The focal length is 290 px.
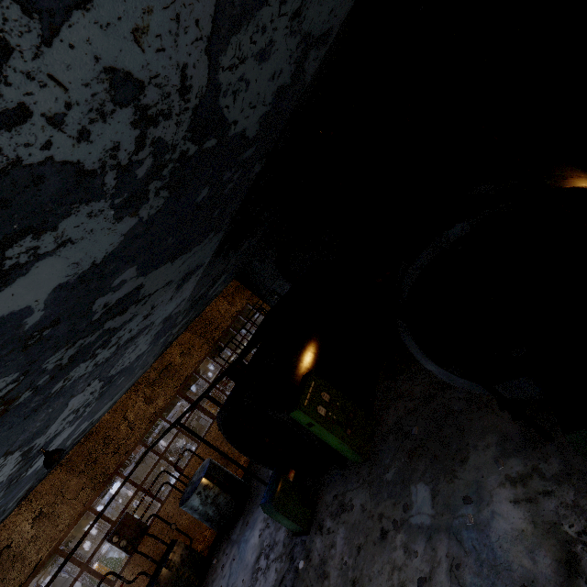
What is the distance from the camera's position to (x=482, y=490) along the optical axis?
5.06m

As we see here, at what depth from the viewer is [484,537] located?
15.1ft

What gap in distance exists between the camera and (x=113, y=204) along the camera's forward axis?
309cm

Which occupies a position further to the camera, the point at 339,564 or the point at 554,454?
the point at 339,564

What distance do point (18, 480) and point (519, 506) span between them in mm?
11205

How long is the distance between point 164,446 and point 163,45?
113 feet

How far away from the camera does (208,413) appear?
603 inches

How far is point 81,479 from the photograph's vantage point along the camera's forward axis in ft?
37.0

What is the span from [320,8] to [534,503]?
777 cm

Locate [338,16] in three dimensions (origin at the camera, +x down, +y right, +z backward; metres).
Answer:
(-4.55, 0.75, -4.83)

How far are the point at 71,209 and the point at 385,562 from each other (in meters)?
7.63

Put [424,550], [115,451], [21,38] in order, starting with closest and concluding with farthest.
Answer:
[21,38] → [424,550] → [115,451]

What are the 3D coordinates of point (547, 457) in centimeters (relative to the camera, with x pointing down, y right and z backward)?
(257, 399, -461)

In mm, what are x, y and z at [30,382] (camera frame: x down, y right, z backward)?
(1313, -3858, -4309)

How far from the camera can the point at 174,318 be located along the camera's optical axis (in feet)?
37.0

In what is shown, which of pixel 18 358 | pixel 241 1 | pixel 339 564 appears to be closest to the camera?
pixel 241 1

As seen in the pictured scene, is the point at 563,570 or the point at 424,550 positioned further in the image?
the point at 424,550

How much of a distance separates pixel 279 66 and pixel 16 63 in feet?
11.7

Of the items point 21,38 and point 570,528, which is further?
point 570,528

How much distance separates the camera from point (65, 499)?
10758 millimetres

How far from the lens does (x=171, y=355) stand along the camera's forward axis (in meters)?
15.9

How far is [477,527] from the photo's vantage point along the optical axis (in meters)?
4.76

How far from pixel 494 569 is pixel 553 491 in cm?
141
